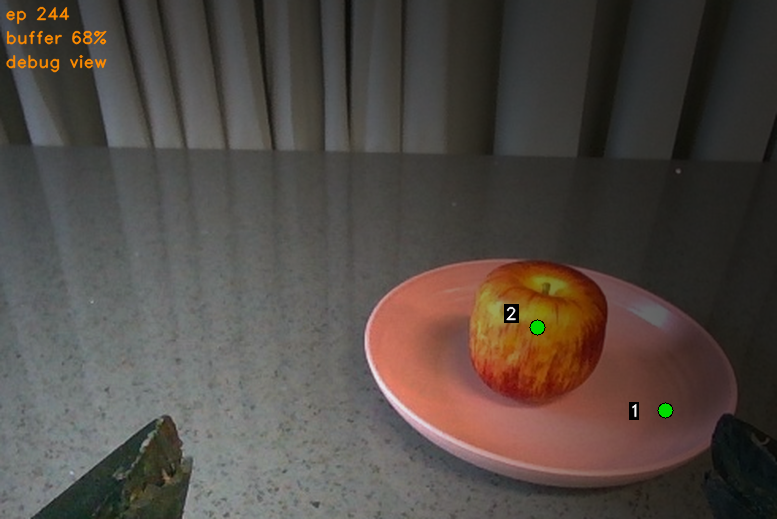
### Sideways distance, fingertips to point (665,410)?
right: 14.2cm

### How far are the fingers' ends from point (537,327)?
20.8cm

